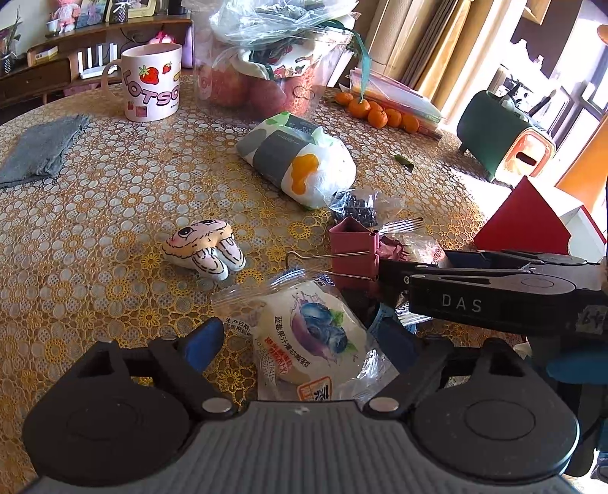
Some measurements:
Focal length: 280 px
From the camera, how far is the spot at pixel 238,205? Report lengths in cm. Answer: The camera sees the spot at pixel 238,205 at a depth of 24.8 cm.
From the camera, how far is the spot at pixel 469,127? Report lengths in cm. Answer: The camera sees the spot at pixel 469,127 at a depth of 45.0 cm.
From the camera, how far is the spot at pixel 89,165? Report lengths in cm. Answer: The camera sees the spot at pixel 89,165 at a depth of 23.7 cm.
From the camera, how far is the spot at pixel 417,253? Report lengths in cm. Answer: The camera sees the spot at pixel 417,253 at a depth of 19.0 cm.
From the camera, how far is the spot at pixel 389,170? Report lengths in cm. Answer: The camera sees the spot at pixel 389,170 at a depth of 35.5 cm.
From the camera, how far is the spot at pixel 475,193? Report lengths in cm. Answer: The camera sees the spot at pixel 475,193 at a depth of 39.9 cm.
What distance separates the spot at pixel 295,16 from the camera? Report lengths in cm. Answer: Relative to the camera, the spot at pixel 295,16 sits at a depth of 26.8 cm.
